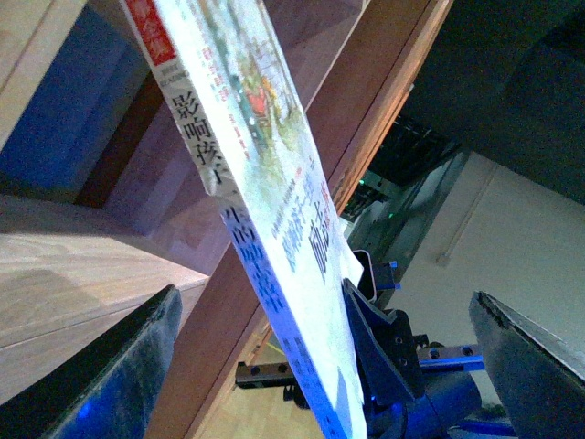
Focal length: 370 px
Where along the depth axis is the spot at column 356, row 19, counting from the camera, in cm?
approximately 70.5 cm
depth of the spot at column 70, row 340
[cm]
approximately 36.9 cm
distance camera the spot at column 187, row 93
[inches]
approximately 3.4 in
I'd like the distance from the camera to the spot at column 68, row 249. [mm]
approximately 506 mm
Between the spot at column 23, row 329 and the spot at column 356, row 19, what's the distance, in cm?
approximately 72.3 cm
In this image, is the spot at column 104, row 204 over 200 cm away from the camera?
no
